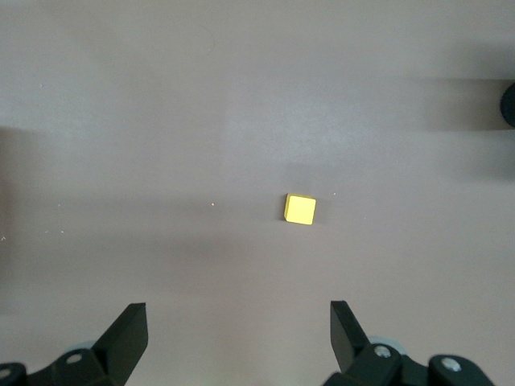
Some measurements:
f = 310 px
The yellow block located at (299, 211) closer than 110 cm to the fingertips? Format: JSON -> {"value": true}
